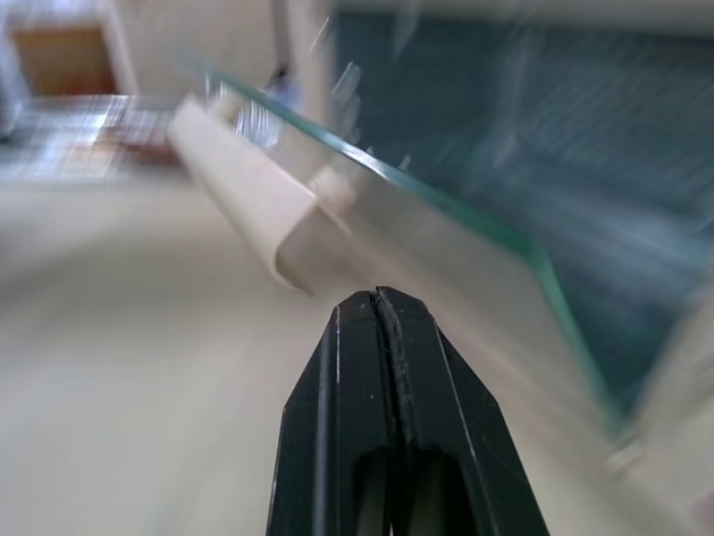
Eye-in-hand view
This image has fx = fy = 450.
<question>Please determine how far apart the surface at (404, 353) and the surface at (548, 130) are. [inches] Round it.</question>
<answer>Best guess: 16in.</answer>
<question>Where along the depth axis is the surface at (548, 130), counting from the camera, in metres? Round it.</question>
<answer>The surface at (548, 130) sits about 0.42m away.</answer>
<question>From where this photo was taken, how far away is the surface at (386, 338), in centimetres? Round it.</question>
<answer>8cm from the camera.</answer>
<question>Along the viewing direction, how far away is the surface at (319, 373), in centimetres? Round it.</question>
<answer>Around 7cm.</answer>
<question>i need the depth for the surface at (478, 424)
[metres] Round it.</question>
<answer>Depth: 0.06m.</answer>
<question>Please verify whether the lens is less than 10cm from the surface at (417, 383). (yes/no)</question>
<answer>yes</answer>
